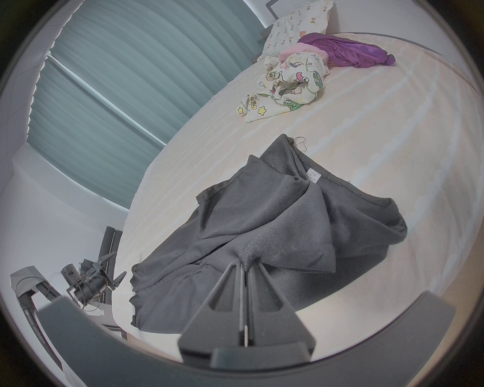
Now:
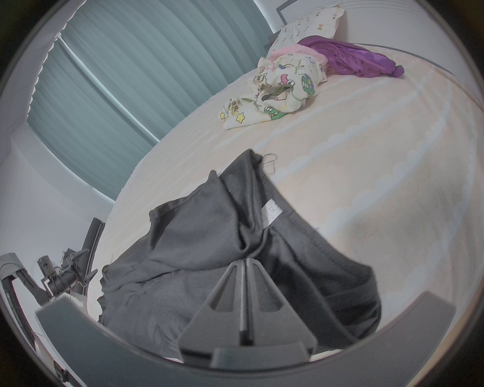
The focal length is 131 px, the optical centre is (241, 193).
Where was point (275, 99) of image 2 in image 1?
[292, 93]
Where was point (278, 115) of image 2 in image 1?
[296, 107]
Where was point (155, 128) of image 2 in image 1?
[159, 132]
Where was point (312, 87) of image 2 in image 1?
[321, 81]
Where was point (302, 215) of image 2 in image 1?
[336, 175]
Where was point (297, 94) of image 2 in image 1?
[311, 88]
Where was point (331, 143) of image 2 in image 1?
[345, 125]
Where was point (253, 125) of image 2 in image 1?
[275, 116]
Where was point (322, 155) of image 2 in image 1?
[340, 134]
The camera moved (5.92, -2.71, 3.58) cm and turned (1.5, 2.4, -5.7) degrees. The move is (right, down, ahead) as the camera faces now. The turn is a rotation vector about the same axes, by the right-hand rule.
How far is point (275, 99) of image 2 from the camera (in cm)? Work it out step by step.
Match in image 1: (292, 93)
Lens distortion: too large to triangulate
Depth ≈ 19.7 cm
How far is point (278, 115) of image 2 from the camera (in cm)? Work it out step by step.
Match in image 1: (296, 107)
Lens distortion: too large to triangulate
Depth ≈ 21.2 cm
